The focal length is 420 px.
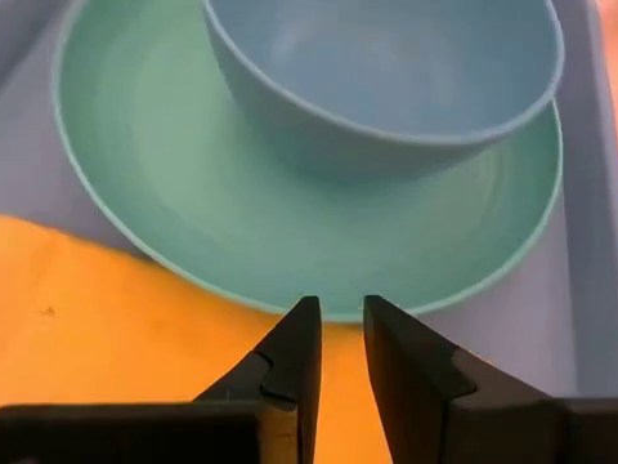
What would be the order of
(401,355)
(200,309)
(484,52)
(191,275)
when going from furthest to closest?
1. (484,52)
2. (200,309)
3. (191,275)
4. (401,355)

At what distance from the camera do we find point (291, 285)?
0.184 metres

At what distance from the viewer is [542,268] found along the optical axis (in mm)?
225

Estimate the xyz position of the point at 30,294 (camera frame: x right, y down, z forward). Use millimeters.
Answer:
(-114, 26, 166)

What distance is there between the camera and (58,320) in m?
0.164

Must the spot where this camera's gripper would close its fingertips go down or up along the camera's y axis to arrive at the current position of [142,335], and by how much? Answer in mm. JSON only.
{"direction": "down", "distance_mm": 22}

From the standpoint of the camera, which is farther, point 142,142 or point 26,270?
point 142,142

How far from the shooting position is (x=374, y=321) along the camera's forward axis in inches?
3.68

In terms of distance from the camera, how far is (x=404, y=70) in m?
0.223

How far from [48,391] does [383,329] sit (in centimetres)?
13.7

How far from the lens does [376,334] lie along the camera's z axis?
9.2cm

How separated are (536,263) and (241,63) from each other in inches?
7.21

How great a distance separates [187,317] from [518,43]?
0.628ft

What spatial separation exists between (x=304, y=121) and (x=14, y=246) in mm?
134

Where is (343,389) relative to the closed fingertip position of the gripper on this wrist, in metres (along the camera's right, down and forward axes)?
(0.007, 0.046, 0.064)

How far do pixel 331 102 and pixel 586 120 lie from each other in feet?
0.542

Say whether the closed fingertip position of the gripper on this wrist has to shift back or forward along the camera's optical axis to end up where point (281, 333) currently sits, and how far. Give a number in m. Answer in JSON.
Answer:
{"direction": "back", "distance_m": 0.027}

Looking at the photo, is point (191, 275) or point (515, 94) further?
point (515, 94)

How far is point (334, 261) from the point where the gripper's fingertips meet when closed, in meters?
0.086

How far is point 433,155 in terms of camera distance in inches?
5.82

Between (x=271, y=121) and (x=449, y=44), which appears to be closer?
(x=271, y=121)

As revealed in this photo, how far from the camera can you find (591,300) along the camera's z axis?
0.687ft

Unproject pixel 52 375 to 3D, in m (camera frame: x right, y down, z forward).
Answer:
(-0.098, 0.055, 0.155)

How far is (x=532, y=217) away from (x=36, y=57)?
274mm

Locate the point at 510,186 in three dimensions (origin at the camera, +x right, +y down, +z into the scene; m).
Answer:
(0.104, -0.024, 0.218)

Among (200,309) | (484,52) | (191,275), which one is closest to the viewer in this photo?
(191,275)

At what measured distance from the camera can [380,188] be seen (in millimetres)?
218
